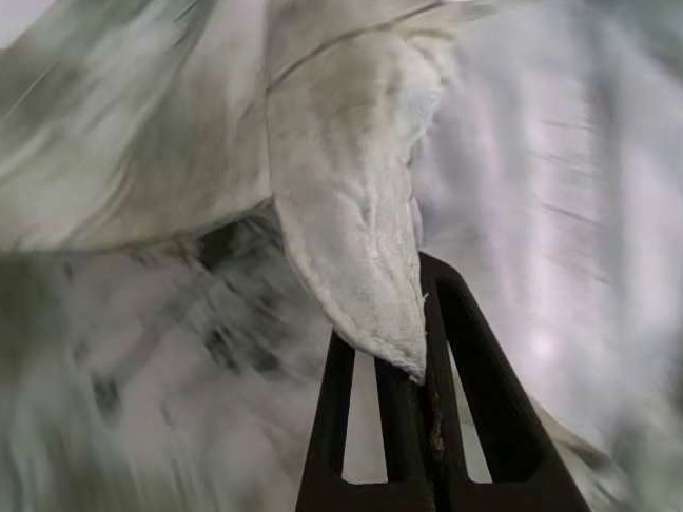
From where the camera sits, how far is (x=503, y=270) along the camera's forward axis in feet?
0.880

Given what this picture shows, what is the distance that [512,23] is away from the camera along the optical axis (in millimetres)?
280

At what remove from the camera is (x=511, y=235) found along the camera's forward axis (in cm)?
27.0

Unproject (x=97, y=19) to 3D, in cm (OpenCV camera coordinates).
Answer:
(-6.5, -6.2, 18.5)

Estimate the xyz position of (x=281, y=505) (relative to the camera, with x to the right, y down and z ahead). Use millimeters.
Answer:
(-18, 75, 199)

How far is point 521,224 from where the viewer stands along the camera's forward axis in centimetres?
27.3

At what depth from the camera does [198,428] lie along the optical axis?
0.625ft

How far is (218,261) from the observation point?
0.191 m

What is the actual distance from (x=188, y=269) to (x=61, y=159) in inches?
1.66

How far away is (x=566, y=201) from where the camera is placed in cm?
28.4

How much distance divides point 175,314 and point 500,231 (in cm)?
13.8

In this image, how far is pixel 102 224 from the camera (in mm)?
169

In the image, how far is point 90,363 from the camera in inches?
6.95

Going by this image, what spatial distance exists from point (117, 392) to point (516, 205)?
6.62 inches

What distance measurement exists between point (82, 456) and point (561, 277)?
198 millimetres

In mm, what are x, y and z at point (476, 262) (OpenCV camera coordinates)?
(51, 3, 259)

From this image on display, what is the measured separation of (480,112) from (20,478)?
199 mm

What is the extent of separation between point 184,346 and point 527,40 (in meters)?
0.187
